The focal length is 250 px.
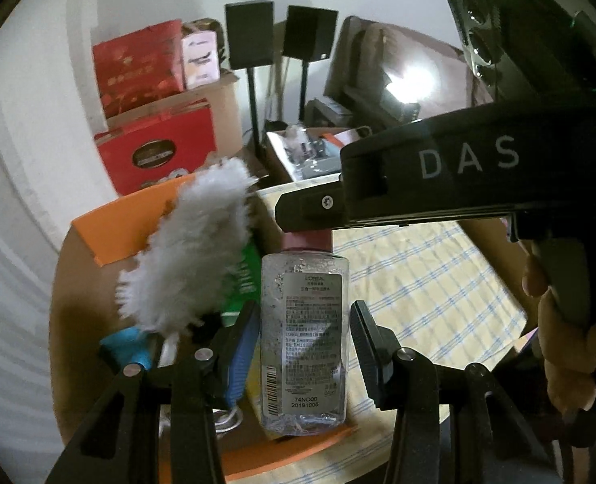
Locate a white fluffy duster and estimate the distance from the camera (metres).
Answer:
[193, 247], 0.207 metres

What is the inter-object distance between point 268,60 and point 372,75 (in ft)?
1.538

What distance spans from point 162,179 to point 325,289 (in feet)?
1.996

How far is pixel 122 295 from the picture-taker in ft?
0.601

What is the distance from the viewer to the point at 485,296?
0.284m

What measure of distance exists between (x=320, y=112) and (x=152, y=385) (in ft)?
3.770

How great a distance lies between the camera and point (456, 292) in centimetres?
28.9

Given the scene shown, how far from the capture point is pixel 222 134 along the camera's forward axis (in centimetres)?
64.6

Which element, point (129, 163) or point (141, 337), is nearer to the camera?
point (141, 337)

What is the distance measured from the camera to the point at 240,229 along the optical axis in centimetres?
25.3

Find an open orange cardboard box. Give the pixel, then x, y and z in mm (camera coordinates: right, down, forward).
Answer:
[116, 227], at (-233, -19, 257)

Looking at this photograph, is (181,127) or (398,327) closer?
(398,327)

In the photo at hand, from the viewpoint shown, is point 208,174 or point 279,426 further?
point 208,174

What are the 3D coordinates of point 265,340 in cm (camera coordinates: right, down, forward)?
(-1.5, 4.5, 10.7)

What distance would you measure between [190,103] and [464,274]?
2.221 ft

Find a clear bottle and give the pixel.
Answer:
(304,340)

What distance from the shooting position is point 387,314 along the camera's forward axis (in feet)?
0.889

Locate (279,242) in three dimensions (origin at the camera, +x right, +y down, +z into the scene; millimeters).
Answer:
(-17, 1, 227)

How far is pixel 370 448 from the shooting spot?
17.2cm

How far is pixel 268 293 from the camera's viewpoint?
0.112 m
